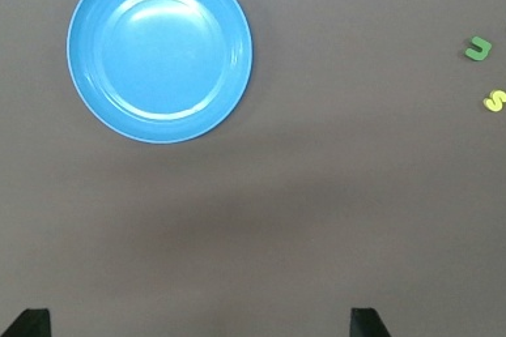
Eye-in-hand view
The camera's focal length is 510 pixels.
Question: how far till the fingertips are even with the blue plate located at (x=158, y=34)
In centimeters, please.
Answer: Roughly 40.5 cm ahead of the tips.

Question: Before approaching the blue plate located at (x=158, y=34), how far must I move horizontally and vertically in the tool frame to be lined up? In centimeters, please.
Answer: It's 7.3 cm to the left and 13.0 cm up.

